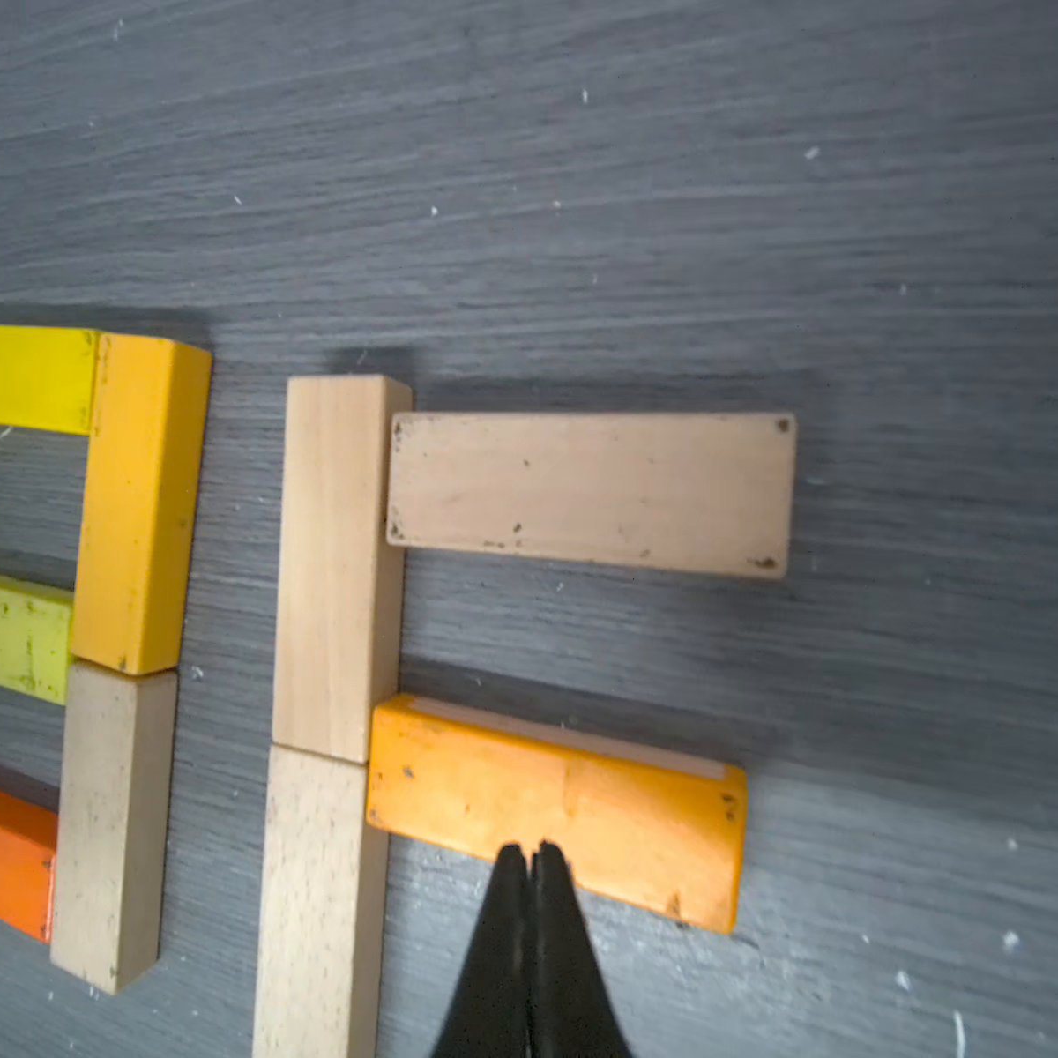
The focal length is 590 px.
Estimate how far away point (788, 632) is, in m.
0.126
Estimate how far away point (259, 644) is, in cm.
17.5
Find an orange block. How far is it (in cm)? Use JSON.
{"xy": [477, 780], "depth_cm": 13.8}
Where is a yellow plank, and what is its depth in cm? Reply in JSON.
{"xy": [153, 376], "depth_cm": 16.7}
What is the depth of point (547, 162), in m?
0.144
